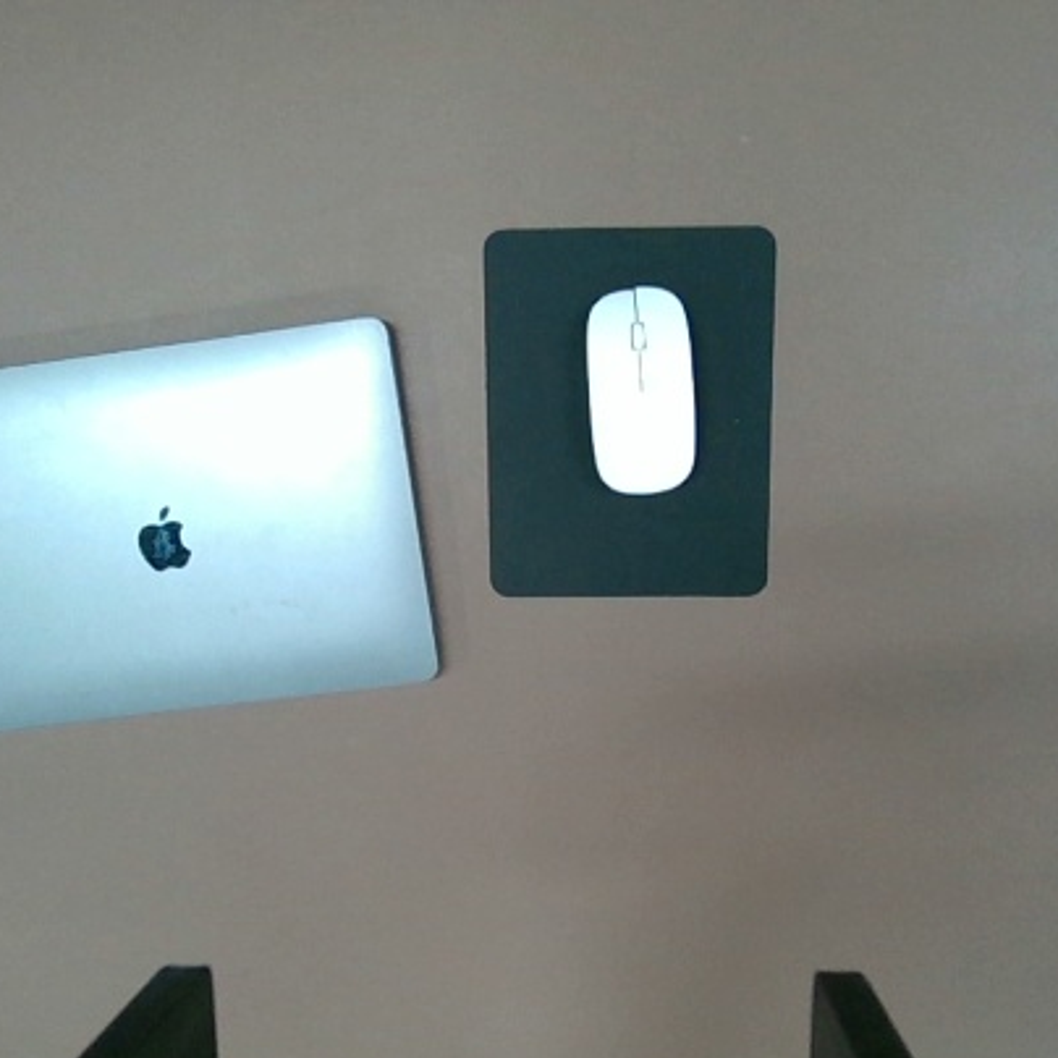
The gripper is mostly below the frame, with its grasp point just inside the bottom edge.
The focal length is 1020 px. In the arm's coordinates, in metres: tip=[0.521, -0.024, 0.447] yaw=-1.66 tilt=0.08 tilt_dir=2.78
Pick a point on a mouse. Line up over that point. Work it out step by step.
Mouse: at (640, 391)
Where the gripper would land: (575, 622)
Offset right in the picture ≈ 0.038 m
Offset up in the picture ≈ 0.132 m
Picture right, in the arm's axes = (cos(yaw), sin(yaw)) = (cos(-1.66), sin(-1.66)) = (-0.089, -0.996)
Picture up, in the arm's axes = (-sin(yaw), cos(yaw)) = (0.996, -0.089)
Move = offset right × picture right + offset up × picture up = 0.038 × (-0.089, -0.996) + 0.132 × (0.996, -0.089) = (0.128, -0.050) m
Goal = tip + move = (0.521, -0.024) + (0.128, -0.050) = (0.649, -0.074) m
Length of the move = √(0.128² + (-0.050)²) = 0.137 m
Lined up before the move (within 0.02 m)? 0.137 ≥ 0.02, so no
